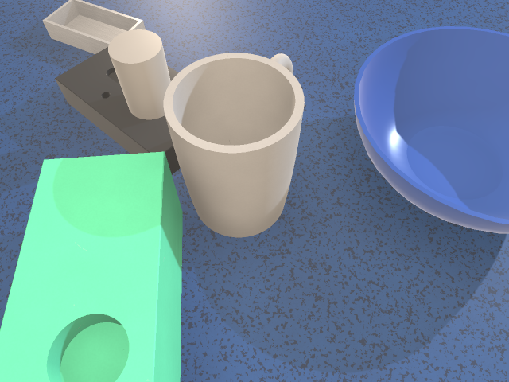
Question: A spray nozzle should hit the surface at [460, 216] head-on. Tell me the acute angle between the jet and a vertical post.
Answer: approx. 74°

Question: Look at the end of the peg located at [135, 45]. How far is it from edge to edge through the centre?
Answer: approx. 3.4 cm

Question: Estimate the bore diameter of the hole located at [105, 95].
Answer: approx. 0.7 cm

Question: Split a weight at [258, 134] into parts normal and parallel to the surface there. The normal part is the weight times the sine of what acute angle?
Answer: approx. 3°

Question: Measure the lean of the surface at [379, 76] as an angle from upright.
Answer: approx. 25°

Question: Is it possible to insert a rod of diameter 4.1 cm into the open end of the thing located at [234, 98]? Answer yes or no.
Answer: yes

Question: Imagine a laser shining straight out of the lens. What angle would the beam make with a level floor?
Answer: approx. 57°

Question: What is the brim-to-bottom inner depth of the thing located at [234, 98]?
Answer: approx. 8.9 cm

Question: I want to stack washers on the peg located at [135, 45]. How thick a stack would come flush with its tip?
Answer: approx. 4.9 cm

